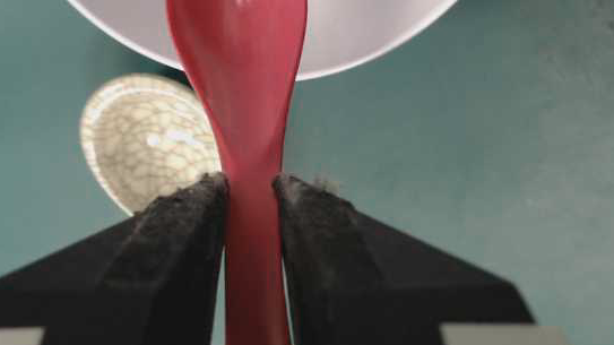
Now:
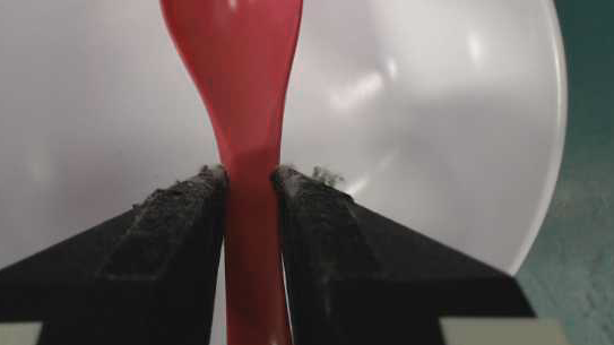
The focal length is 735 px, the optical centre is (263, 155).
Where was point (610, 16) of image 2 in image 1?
out of view
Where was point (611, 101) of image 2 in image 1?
out of view
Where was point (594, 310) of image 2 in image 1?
[612, 3]
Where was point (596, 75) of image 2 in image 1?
out of view
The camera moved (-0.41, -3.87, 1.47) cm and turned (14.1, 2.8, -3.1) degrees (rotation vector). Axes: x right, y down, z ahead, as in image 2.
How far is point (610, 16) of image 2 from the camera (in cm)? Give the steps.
In image 1: out of view, so can't triangulate
Depth ≈ 24.5 cm
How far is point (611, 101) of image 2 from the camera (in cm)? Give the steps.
In image 1: out of view, so can't triangulate
Depth ≈ 25.3 cm
